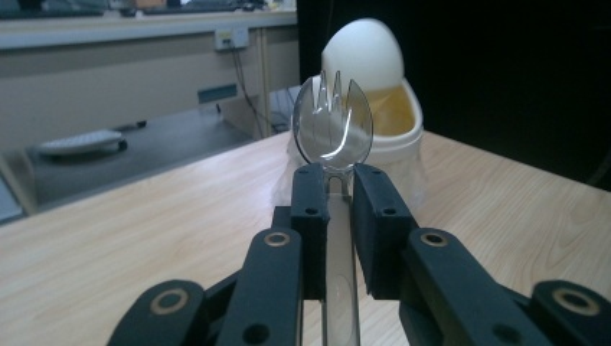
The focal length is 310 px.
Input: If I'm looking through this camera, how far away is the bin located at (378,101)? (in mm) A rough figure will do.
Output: 318 mm
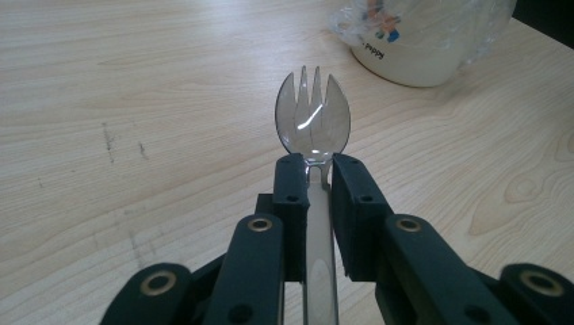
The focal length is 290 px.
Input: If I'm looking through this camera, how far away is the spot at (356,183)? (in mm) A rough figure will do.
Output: 86 mm
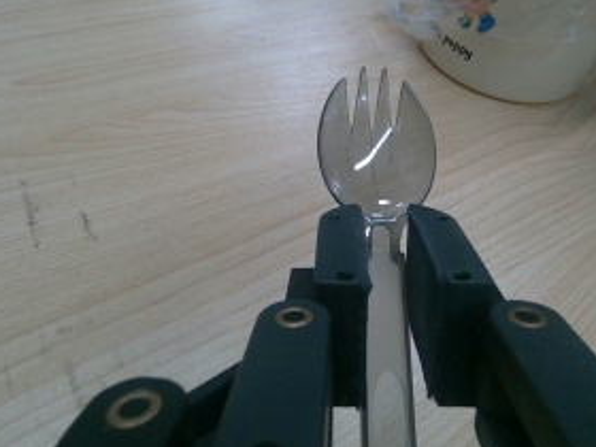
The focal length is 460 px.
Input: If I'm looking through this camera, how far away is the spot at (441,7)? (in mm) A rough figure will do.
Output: 288 mm
